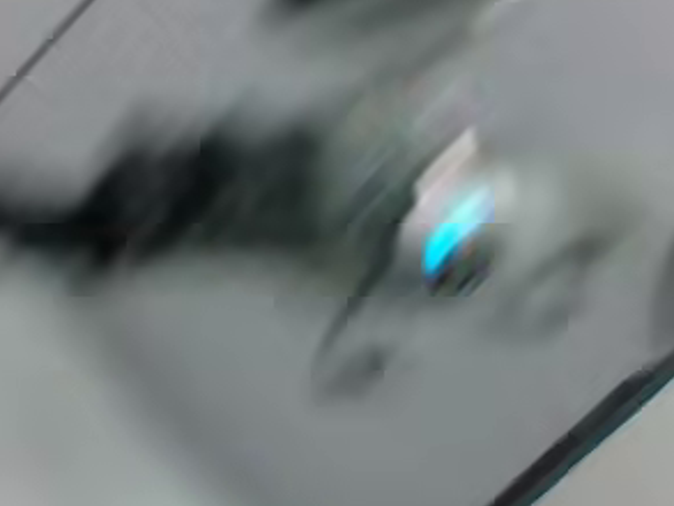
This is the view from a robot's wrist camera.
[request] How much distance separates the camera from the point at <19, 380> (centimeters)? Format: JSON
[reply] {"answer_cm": 60.2}
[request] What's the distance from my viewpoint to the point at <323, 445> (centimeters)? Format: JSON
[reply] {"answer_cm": 87.9}
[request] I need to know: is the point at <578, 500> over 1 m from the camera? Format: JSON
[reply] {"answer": true}
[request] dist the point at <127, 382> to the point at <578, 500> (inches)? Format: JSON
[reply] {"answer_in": 63.1}
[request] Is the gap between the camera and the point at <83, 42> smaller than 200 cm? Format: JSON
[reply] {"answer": true}
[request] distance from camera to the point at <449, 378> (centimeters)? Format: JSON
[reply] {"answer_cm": 87.2}
